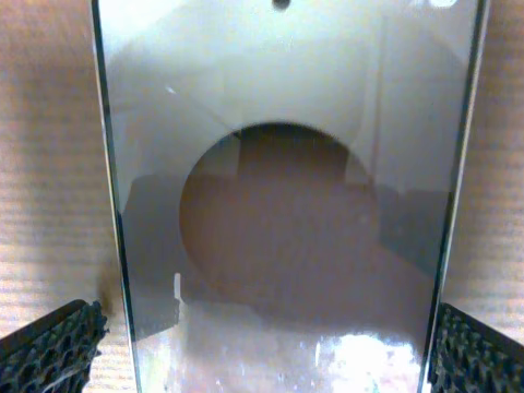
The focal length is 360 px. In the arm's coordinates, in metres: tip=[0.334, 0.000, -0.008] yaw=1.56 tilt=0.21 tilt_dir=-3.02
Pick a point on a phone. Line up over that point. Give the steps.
Phone: pixel (286, 105)
Spot straight below the gripper: (257, 321)
Offset right in the image ~ 0.006 m
Offset up in the image ~ 0.056 m
Image right, in the arm's axes = (cos(yaw), sin(yaw)) = (cos(1.56), sin(1.56)) = (0.011, 1.000)
Image up, in the arm's axes = (-sin(yaw), cos(yaw)) = (-1.000, 0.011)
Move = offset right * image right + offset up * image up = 0.006 * (0.011, 1.000) + 0.056 * (-1.000, 0.011) = (-0.056, 0.007) m
New position = tip + move = (0.334, 0.000) + (-0.056, 0.007) = (0.278, 0.007) m
Length of the move = sqrt((-0.056)**2 + 0.007**2) = 0.056 m
Lined up already (within 0.02 m)? 0.056 >= 0.02, so no
